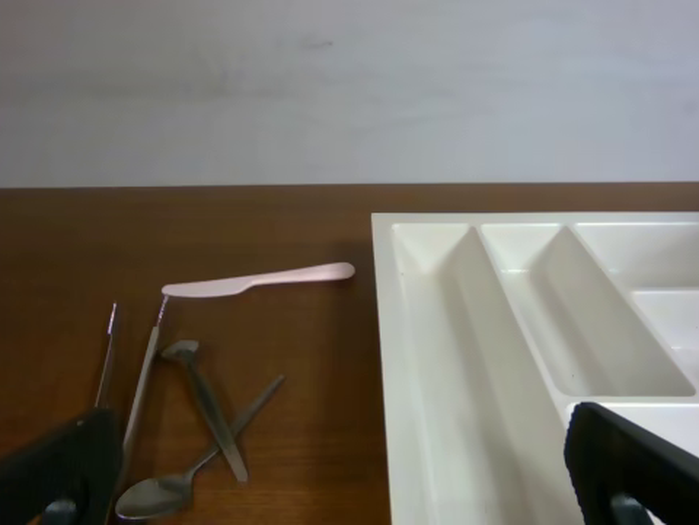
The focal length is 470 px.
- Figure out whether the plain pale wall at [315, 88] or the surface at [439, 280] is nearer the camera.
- The surface at [439, 280].
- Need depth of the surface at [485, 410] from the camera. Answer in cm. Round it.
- 31 cm.
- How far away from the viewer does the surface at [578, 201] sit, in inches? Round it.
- 23 in.
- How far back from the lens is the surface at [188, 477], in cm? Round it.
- 27 cm.
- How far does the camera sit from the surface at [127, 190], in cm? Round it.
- 63 cm.
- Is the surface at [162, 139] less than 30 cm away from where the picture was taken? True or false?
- False.
